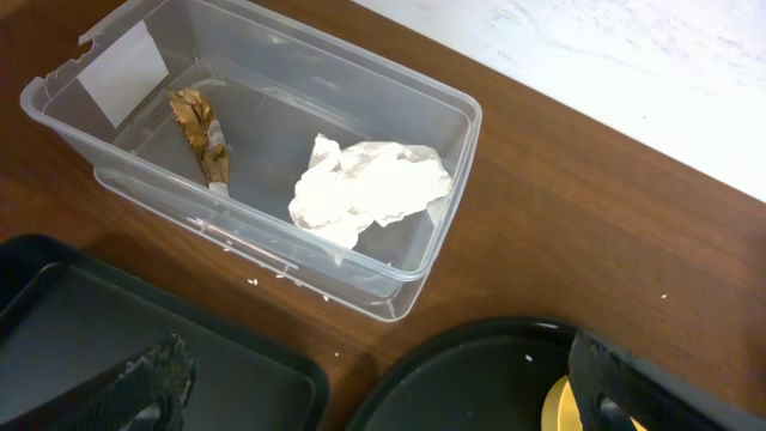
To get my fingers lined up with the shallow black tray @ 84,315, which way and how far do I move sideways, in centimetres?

left: 24.0 centimetres

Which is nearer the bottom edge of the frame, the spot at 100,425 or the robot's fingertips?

the spot at 100,425

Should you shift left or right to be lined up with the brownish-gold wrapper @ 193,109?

left

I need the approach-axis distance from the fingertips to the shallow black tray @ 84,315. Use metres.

approximately 0.171 metres

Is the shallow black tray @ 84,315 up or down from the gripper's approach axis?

down

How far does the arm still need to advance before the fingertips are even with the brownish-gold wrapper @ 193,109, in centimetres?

approximately 32.3 centimetres

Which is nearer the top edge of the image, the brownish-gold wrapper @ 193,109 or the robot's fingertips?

the brownish-gold wrapper @ 193,109

